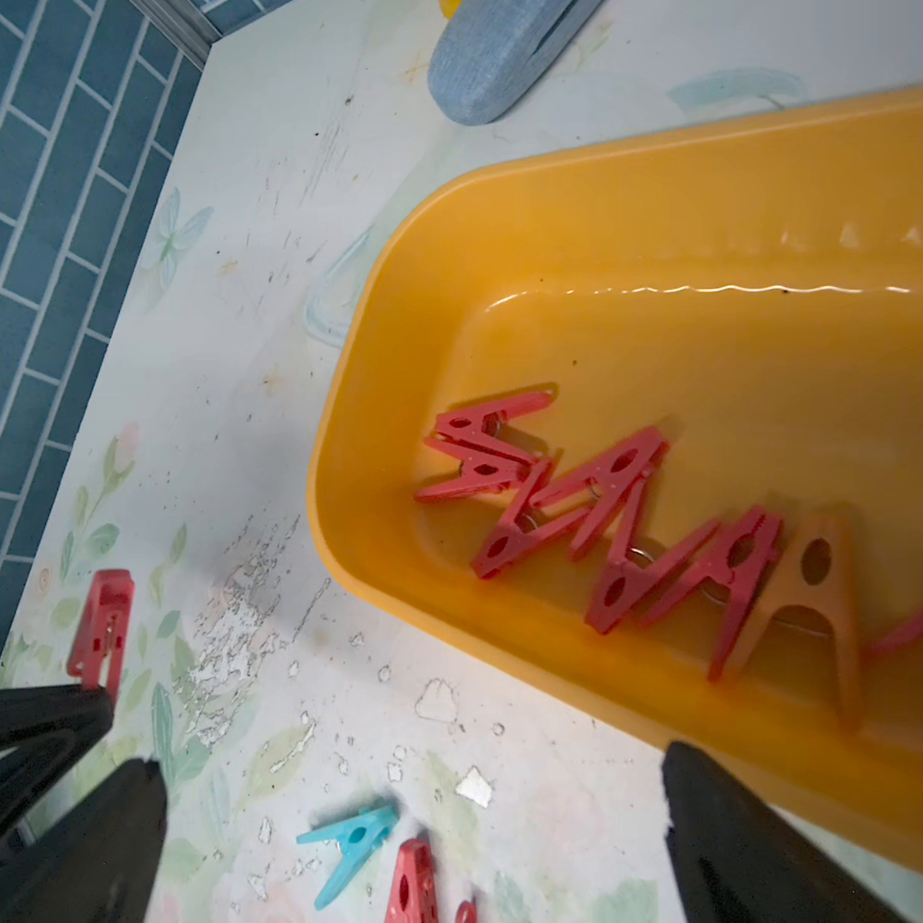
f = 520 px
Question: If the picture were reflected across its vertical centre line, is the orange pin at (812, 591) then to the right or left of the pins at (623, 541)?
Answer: Left.

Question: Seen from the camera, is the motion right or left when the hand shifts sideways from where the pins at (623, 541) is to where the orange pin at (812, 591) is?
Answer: Right.

